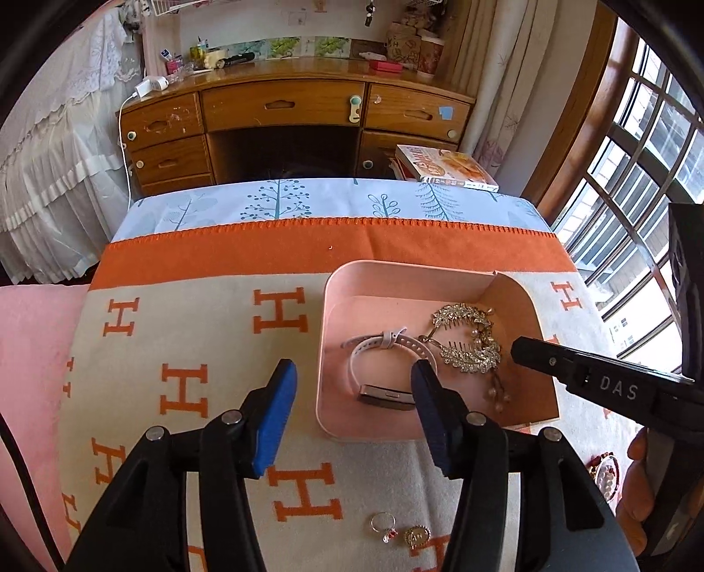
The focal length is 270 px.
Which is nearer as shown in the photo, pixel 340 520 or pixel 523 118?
pixel 340 520

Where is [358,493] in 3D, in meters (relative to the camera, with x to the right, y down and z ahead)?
(0.006, 0.135, 0.152)

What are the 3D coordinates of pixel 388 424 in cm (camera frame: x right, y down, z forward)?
(2.7, 9.1, 18.0)

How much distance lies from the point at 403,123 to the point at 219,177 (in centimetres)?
65.4

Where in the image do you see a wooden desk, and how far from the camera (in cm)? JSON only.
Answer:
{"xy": [286, 110], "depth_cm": 64.2}

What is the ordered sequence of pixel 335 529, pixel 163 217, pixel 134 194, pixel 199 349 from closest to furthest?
pixel 335 529, pixel 199 349, pixel 163 217, pixel 134 194

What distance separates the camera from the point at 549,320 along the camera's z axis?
247 millimetres

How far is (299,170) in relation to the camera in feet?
3.349

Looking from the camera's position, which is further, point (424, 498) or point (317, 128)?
point (317, 128)

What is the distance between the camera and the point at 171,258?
0.243m

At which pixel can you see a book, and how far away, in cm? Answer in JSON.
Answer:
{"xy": [449, 170], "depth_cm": 59.3}

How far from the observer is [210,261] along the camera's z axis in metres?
0.246

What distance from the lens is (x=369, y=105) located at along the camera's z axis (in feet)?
2.117

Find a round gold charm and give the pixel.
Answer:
(416, 536)

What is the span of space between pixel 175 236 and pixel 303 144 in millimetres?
784

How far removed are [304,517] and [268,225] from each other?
0.274m

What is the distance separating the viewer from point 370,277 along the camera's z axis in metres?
0.216

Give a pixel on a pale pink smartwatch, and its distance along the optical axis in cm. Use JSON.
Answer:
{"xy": [379, 365], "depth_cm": 20.5}

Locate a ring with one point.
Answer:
[383, 526]

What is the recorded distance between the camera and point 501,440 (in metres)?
0.057

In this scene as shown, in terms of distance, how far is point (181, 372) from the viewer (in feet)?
0.605

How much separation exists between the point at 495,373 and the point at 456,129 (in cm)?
82.2

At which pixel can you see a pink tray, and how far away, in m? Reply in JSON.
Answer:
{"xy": [339, 286], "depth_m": 0.210}
